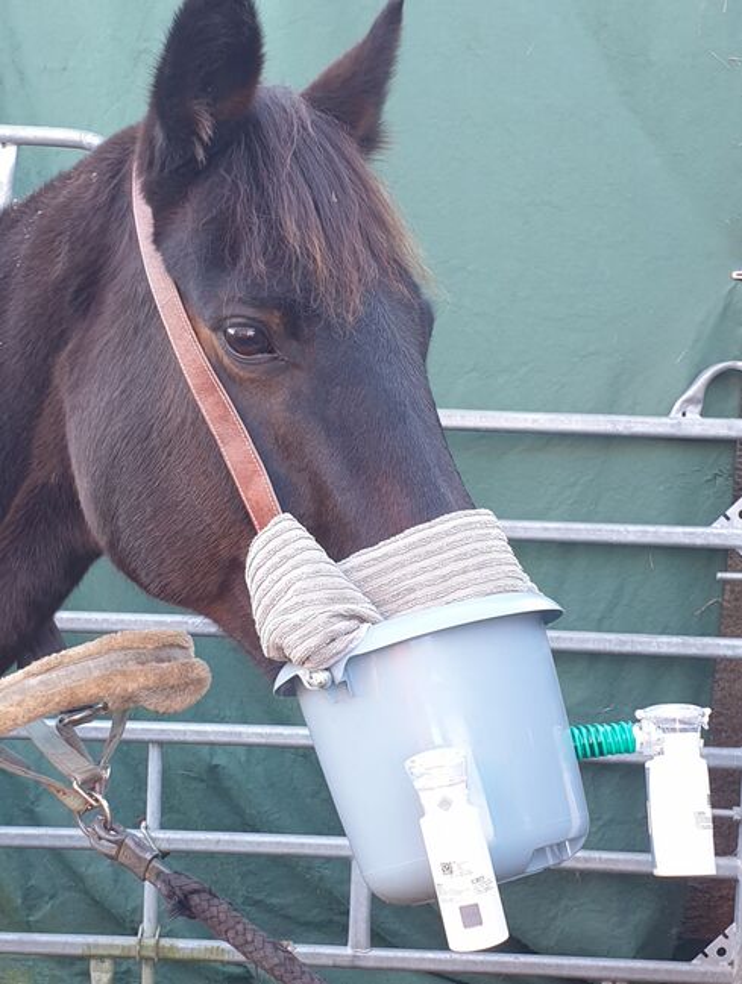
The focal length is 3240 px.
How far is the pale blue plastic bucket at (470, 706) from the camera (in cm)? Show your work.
Opposite edges: (428, 610), (501, 881)
Actual size ~ 25.0 cm
Apparent size = sqrt((501 - 428)**2 + (881 - 610)**2) = 281 px
Depth = focal length * actual size / apparent size = 3240 * 25.0 / 281 = 288.3 cm
